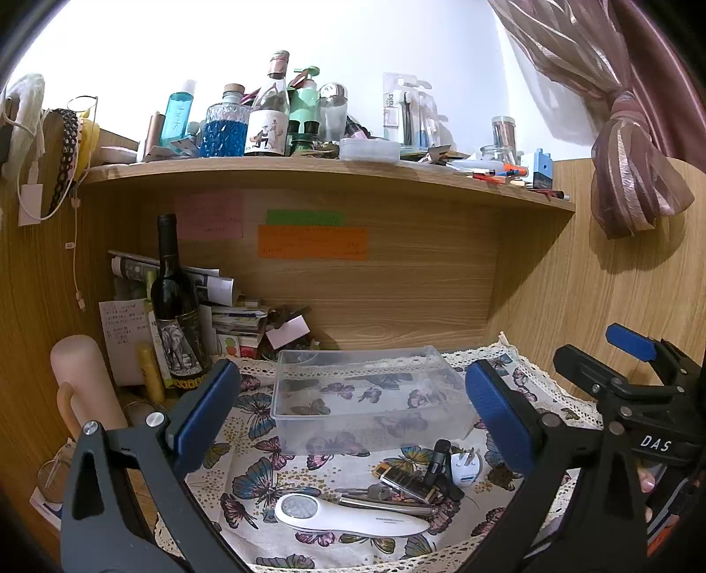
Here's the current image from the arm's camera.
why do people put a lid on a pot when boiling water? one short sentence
it keeps the heat in so the water boils faster.
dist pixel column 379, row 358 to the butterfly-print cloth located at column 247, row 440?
253 millimetres
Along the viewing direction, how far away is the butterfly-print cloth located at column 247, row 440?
296 millimetres
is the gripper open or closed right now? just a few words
it's wide open
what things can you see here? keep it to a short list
bottles, clear plastic bin, patterned cloth, papers, sticky notes, tied curtain
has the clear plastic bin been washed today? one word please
unknown
